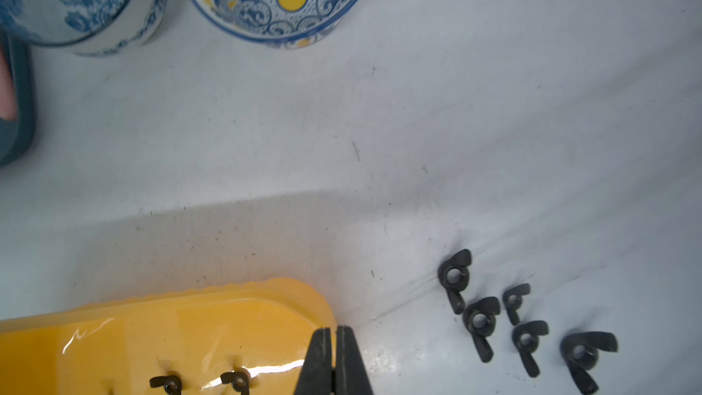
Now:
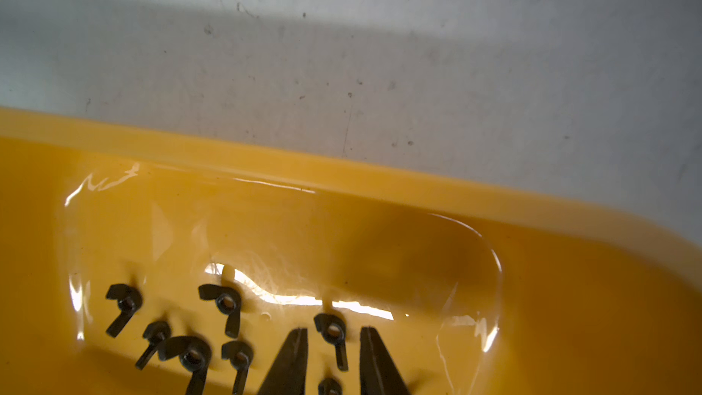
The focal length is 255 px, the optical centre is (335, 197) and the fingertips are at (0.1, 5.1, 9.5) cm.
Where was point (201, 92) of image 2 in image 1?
[138, 260]
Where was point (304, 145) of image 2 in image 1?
[199, 272]
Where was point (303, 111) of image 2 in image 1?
[194, 254]
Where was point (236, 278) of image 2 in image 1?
[178, 368]
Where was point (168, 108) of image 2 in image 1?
[121, 274]
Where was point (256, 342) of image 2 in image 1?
out of view
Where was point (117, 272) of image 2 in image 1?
[99, 389]
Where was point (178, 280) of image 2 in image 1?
[140, 382]
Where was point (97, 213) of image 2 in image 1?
[83, 354]
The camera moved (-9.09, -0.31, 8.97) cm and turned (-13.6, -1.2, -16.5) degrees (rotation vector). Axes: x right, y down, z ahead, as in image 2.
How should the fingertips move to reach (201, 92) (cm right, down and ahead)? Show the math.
In image 1: (138, 260)
Lens distortion: small
Without the rotation = (138, 260) rotated by (13.6, 1.2, 16.5) degrees = (146, 142)
Disparity in x = 146 - 201 = -55 px
Pixels from centre = 146 - 335 = -189 px
Depth = (focal length × move right - pixels from centre × move ahead) / disparity = (255 × (-9.09) - (-189) × 8.97) / (-55) = (-2317.95 - (-1695.33)) / (-55) = -622.62 / (-55) = 11.3 cm
Right of the camera ≈ -6.0 cm
Down from the camera ≈ -4.4 cm
From the fingertips = (right, down, depth) - fingertips = (-6.0, -4.4, 11.3) - (0.1, 5.1, 9.5) = (-6.1, -9.5, 1.8) cm
Between the fingers? no
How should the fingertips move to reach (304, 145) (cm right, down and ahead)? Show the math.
In image 1: (199, 272)
Lens distortion: small
Without the rotation = (199, 272) rotated by (13.6, 1.2, 16.5) degrees = (202, 171)
Disparity in x = 202 - 304 = -102 px
Pixels from centre = 202 - 335 = -133 px
Depth = (focal length × move right - pixels from centre × move ahead) / disparity = (255 × (-9.09) - (-133) × 8.97) / (-102) = (-2317.95 - (-1193.01)) / (-102) = -1124.94 / (-102) = 11.0 cm
Right of the camera ≈ -1.4 cm
Down from the camera ≈ -2.1 cm
From the fingertips = (right, down, depth) - fingertips = (-1.4, -2.1, 11.0) - (0.1, 5.1, 9.5) = (-1.5, -7.2, 1.5) cm
Between the fingers? no
